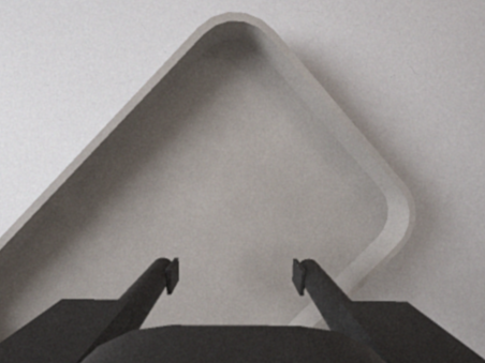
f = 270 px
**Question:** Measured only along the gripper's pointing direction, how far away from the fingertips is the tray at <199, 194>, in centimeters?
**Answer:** Approximately 3.9 cm.

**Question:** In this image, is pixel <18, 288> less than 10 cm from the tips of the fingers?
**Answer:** no

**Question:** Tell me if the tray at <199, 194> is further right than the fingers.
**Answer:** no

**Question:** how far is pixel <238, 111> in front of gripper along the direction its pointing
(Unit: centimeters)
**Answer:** Pixel <238, 111>: 4.1 cm.

